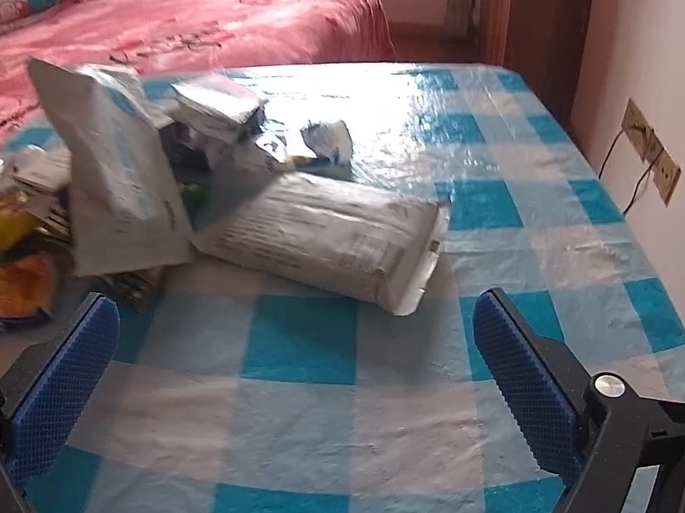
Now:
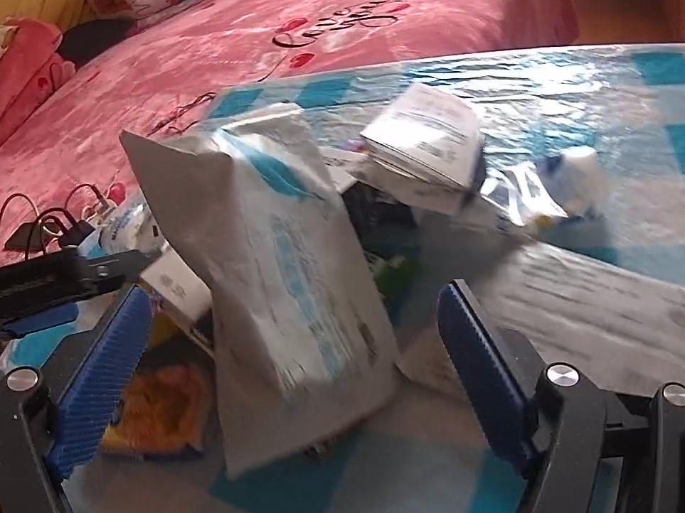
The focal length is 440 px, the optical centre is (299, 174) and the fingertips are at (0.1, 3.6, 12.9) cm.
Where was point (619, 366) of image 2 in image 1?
[347, 232]
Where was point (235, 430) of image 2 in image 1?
[83, 235]
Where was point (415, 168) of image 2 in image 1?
[206, 109]
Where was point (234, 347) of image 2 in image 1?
[85, 185]
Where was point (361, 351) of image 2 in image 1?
[165, 216]
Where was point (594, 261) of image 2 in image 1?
[335, 181]
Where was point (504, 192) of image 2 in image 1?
[274, 145]
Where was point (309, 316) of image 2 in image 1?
[132, 179]
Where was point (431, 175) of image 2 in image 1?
[217, 114]
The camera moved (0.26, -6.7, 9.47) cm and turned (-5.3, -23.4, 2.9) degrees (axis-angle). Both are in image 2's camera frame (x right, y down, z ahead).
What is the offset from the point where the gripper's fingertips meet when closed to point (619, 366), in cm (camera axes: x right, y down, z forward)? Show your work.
Same point in image 1: (347, 232)
Lens distortion: too large to triangulate
Estimated depth ≈ 12.2 cm
Right of the camera ≈ 12.2 cm
Down from the camera ≈ 7.3 cm
From the fingertips = (right, down, depth) − fingertips = (12.2, 7.3, 12.2) − (0.1, 3.6, 12.9) = (12.1, 3.7, -0.7) cm
Between the fingers? no
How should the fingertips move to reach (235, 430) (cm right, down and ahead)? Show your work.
Same point in image 1: (83, 235)
Lens distortion: too large to triangulate
Estimated depth ≈ 12.1 cm
Right of the camera ≈ -2.0 cm
Down from the camera ≈ 8.1 cm
From the fingertips = (right, down, depth) − fingertips = (-2.0, 8.1, 12.1) − (0.1, 3.6, 12.9) = (-2.1, 4.5, -0.8) cm
Between the fingers? no
